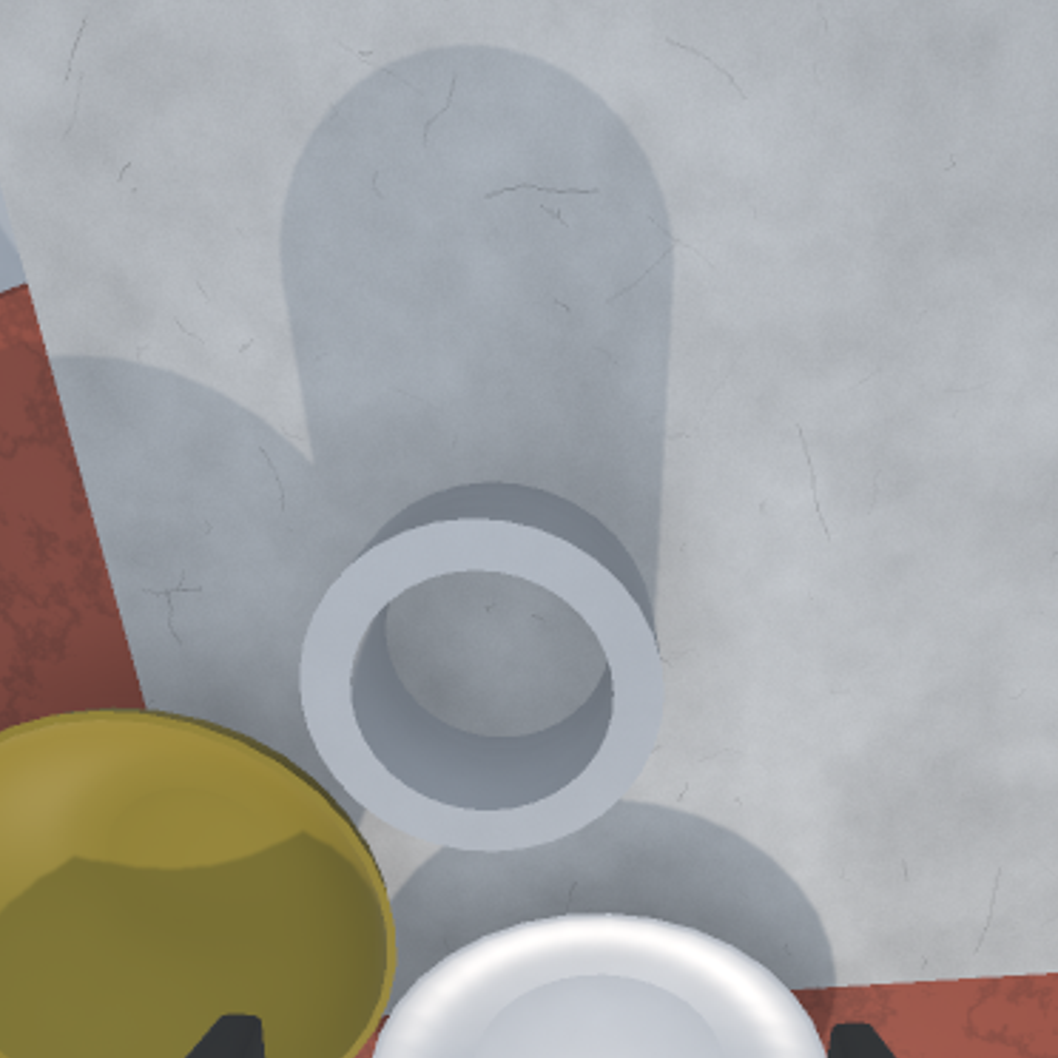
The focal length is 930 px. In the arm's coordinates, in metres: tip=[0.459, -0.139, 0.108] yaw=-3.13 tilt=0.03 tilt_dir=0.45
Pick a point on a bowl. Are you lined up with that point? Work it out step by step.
Bowl: at (143, 905)
Where the gripper would land: (577, 566)
Error right in the image: about -0.159 m
Error up in the image: about -0.137 m
Image right, in the arm's axes = (cos(yaw), sin(yaw)) = (cos(-3.13), sin(-3.13)) = (-1.000, -0.012)
Image up, in the arm's axes = (-sin(yaw), cos(yaw)) = (0.012, -1.000)
Move = error right * image right + error up * image up = -0.159 * (-1.000, -0.012) + (-0.137) * (0.012, -1.000) = (0.157, 0.139) m
Target = tip + move = (0.459, -0.139) + (0.157, 0.139) = (0.616, 0.000) m
Length of the move = sqrt(0.157^2 + 0.139^2) = 0.210 m
Lined up (within 0.02 m)? 0.210 >= 0.02, so no
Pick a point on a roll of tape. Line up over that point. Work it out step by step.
Roll of tape: at (456, 763)
Where the gripper would land: (577, 566)
Error right in the image: about -0.038 m
Error up in the image: about -0.062 m
Image right, in the arm's axes = (cos(yaw), sin(yaw)) = (cos(-3.13), sin(-3.13)) = (-1.000, -0.012)
Image up, in the arm's axes = (-sin(yaw), cos(yaw)) = (0.012, -1.000)
Move = error right * image right + error up * image up = -0.038 * (-1.000, -0.012) + (-0.062) * (0.012, -1.000) = (0.037, 0.062) m
Target = tip + move = (0.459, -0.139) + (0.037, 0.062) = (0.496, -0.077) m
Length of the move = sqrt(0.037^2 + 0.062^2) = 0.072 m
Lined up already (within 0.02 m)? 0.072 >= 0.02, so no
